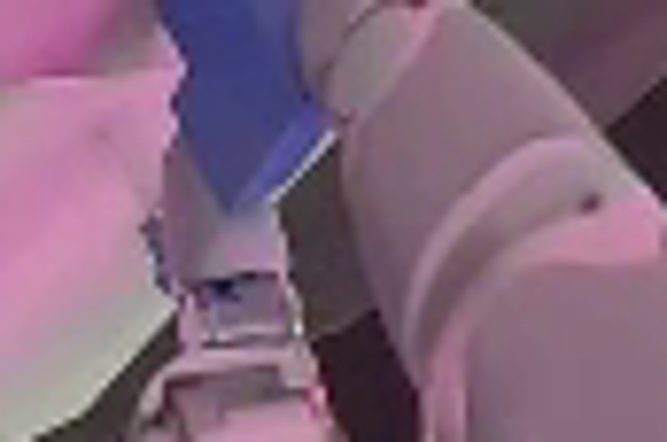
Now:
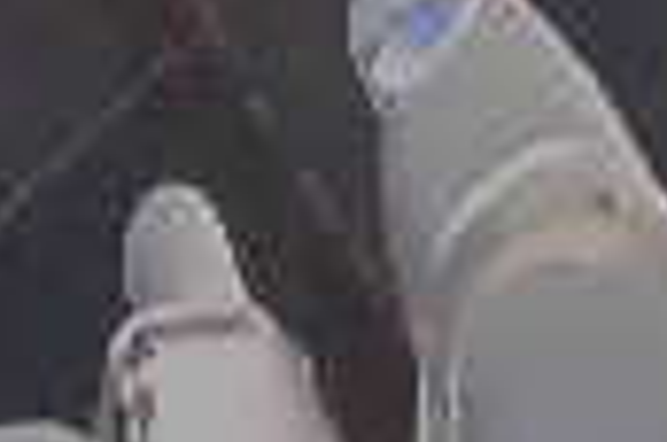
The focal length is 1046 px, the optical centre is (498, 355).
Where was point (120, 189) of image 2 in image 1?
out of view
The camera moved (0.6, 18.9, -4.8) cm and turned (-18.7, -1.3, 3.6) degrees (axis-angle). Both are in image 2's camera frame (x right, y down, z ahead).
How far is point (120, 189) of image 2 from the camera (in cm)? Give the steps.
In image 1: out of view, so can't triangulate
Depth by eye ≈ 85.6 cm
